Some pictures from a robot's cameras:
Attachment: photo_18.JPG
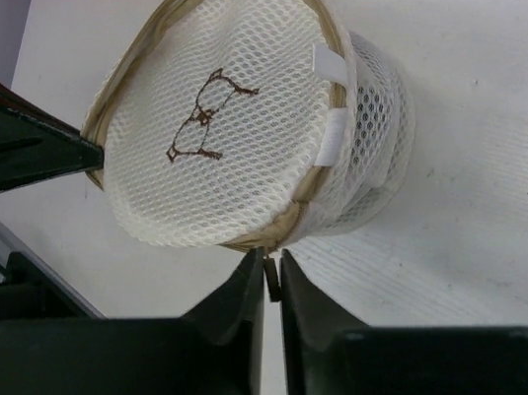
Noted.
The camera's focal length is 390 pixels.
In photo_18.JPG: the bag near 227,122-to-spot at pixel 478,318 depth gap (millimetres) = 52
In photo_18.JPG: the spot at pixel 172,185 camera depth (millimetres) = 204
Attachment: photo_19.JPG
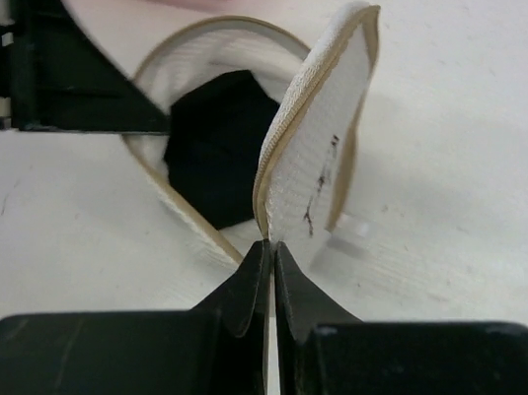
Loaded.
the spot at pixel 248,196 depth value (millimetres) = 330
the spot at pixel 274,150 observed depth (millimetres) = 145
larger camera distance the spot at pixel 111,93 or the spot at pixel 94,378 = spot at pixel 111,93
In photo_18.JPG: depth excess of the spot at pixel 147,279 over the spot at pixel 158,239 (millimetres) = 216
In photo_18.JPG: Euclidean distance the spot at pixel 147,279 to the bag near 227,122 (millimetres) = 279
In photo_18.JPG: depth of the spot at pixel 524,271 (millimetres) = 230
